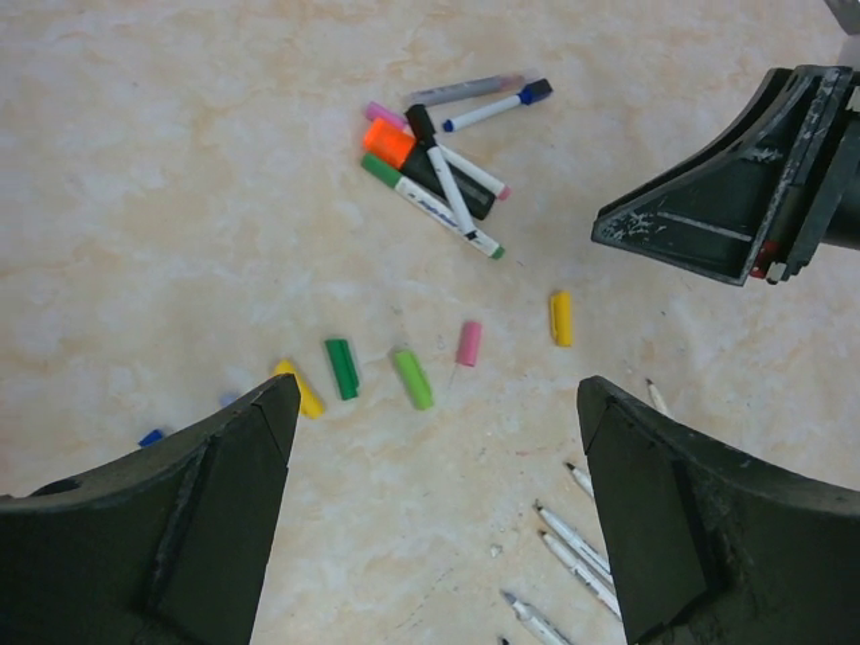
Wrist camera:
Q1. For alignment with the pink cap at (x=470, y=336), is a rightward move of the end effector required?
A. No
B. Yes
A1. B

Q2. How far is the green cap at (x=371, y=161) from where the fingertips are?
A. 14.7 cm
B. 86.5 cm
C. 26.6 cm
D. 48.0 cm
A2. C

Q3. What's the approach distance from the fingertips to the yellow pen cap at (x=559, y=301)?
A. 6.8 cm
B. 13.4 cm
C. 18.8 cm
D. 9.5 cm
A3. C

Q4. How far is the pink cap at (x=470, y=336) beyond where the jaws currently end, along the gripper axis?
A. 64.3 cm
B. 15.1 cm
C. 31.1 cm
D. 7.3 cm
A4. B

